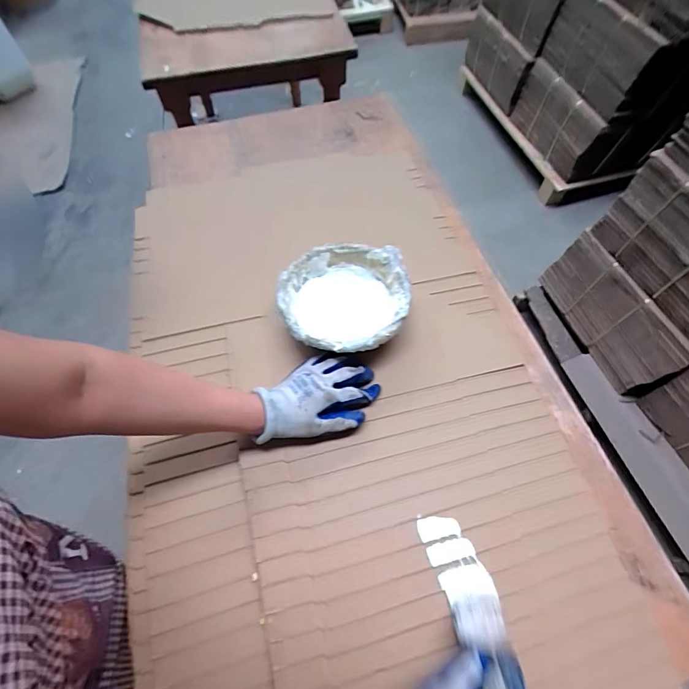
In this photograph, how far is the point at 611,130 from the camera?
163.4cm

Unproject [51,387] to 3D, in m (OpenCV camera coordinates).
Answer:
(-0.244, 0.035, 0.333)

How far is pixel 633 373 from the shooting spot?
1.27m

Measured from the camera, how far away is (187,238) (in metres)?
0.95

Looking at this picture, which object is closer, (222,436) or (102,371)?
(102,371)

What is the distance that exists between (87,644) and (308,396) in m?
0.35

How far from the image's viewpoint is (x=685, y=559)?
3.892 feet

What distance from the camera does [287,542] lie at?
0.49 meters

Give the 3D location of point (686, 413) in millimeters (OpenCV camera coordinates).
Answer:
(997, 201, 1165)

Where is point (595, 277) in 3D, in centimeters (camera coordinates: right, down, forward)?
(82.7, -21.9, 131.9)

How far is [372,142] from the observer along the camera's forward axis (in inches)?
35.56

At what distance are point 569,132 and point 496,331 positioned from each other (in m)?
1.63

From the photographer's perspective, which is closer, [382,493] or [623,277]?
[382,493]

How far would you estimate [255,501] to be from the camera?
515mm

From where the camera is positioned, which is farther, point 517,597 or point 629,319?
point 629,319

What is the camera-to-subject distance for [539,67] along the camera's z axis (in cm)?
191.2

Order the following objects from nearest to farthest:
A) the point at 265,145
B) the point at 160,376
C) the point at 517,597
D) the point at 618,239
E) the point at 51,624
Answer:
the point at 51,624 → the point at 160,376 → the point at 517,597 → the point at 265,145 → the point at 618,239

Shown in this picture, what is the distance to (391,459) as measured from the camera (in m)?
0.53

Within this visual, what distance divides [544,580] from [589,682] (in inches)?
4.11

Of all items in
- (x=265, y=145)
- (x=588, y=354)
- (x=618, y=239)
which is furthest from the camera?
(x=588, y=354)

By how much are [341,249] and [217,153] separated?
0.54 m

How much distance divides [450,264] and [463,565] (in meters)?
0.48

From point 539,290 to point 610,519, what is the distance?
1173 mm
